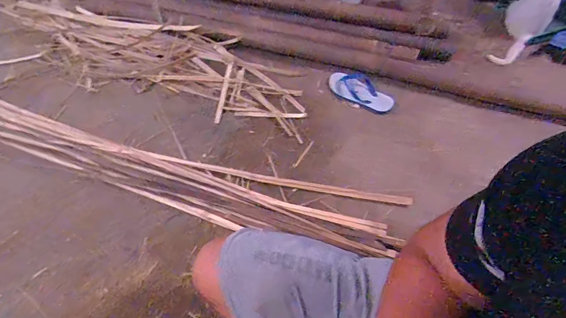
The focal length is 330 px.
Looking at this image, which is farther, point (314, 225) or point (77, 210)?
point (77, 210)

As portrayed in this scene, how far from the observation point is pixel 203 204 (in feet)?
3.245

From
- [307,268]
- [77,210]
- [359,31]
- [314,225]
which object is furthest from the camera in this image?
[359,31]

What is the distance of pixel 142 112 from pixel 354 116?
78.8cm

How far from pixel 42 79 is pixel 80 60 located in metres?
0.161

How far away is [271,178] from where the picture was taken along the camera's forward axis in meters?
1.025

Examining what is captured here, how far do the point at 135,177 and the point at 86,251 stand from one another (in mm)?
250

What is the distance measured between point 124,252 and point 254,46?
88.8 centimetres

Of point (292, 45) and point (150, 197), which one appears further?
point (292, 45)

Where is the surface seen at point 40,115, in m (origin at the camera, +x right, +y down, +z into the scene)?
(-0.891, -0.159, 1.215)

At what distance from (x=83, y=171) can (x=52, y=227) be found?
7.42 inches

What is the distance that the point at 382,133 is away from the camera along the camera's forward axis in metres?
1.126

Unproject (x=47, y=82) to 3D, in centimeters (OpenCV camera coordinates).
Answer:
(-92.8, -30.2, 130.5)

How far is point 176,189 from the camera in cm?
101.2

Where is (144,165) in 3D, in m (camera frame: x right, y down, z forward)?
(-0.449, 0.022, 1.070)

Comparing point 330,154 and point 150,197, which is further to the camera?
point 330,154

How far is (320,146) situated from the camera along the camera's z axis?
1.130 m

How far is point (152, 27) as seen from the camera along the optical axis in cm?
134.4

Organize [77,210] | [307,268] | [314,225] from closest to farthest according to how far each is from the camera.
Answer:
[307,268] < [314,225] < [77,210]

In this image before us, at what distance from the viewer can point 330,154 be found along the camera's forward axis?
3.684ft

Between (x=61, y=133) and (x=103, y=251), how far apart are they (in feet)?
1.555

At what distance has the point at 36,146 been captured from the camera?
112.2 cm

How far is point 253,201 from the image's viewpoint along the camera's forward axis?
0.981 meters
